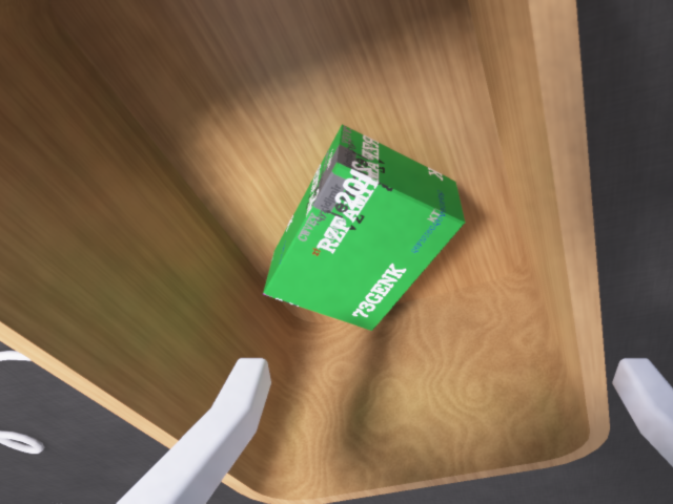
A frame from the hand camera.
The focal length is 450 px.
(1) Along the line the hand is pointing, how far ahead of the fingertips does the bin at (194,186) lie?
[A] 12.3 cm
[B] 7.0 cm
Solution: [B] 7.0 cm
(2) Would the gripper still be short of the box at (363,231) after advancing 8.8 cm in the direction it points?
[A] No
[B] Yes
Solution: [A] No
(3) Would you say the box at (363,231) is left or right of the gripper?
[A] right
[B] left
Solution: [B] left
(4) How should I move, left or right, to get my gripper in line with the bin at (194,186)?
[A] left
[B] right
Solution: [A] left
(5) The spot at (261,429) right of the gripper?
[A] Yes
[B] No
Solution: [B] No
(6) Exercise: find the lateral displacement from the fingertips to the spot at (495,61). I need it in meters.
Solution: Right by 0.010 m.
